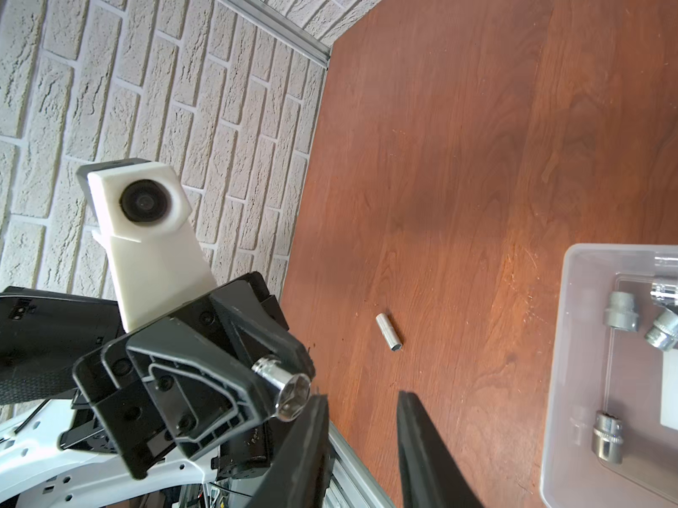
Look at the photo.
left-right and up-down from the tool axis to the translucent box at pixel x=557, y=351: right: 11.5 centimetres, down: 4.0 centimetres
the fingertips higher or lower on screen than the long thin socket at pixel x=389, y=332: lower
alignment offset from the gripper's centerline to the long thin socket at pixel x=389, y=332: right: 2.9 centimetres, down: 16.6 centimetres
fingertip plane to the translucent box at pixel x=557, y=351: 6.6 centimetres
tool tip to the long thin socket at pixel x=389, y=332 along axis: 22.2 centimetres
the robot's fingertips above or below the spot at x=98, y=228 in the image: below
